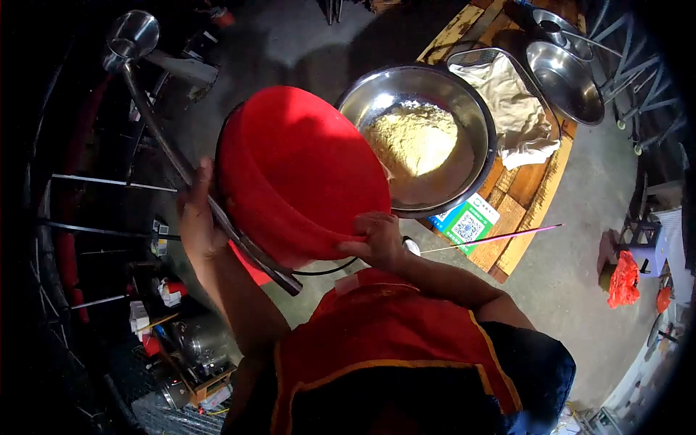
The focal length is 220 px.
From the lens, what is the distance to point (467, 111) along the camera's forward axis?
50.9 centimetres

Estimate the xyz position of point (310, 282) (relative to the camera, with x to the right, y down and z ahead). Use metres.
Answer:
(-0.365, 0.445, 1.521)

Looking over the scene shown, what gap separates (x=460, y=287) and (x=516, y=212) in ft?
1.169

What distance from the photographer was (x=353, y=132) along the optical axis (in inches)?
17.20

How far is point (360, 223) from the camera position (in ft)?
1.003

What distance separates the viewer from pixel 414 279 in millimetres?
324

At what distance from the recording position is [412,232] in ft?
4.319

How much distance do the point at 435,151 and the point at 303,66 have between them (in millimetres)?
1734

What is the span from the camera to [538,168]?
48.1 cm

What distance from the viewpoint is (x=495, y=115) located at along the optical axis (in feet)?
1.670

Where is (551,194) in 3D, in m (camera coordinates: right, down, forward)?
(0.553, -0.076, 0.473)

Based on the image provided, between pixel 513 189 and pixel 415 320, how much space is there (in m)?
0.494

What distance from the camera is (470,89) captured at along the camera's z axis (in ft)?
1.403

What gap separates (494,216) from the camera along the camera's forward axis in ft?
1.712

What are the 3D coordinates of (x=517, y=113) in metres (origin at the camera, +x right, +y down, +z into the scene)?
(0.460, -0.317, 0.482)

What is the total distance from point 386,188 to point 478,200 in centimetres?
29.2
